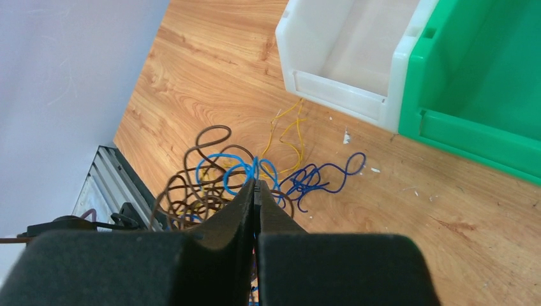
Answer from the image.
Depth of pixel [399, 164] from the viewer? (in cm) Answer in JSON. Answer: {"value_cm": 23.5}
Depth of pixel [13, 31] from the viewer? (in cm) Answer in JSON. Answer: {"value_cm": 45.8}
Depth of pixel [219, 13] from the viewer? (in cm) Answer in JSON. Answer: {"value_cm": 43.8}
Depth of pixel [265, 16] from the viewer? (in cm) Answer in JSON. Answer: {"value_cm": 37.1}
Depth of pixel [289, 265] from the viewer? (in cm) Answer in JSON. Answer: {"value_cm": 3.2}
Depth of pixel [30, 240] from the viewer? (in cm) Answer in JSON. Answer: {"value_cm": 31.8}
